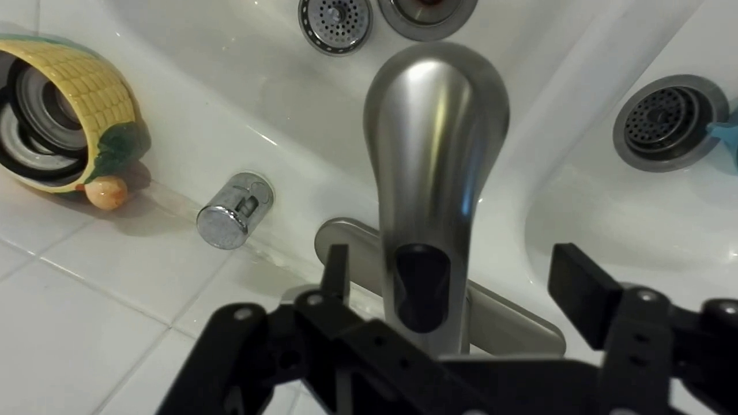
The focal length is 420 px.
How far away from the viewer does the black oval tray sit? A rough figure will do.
not in the image
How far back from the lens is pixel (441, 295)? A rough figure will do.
147 mm
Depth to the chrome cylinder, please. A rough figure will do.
327 mm
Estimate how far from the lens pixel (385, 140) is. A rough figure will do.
139 mm
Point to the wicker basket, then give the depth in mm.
not in frame
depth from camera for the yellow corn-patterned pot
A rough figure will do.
326 mm
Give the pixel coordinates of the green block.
no green block in this image
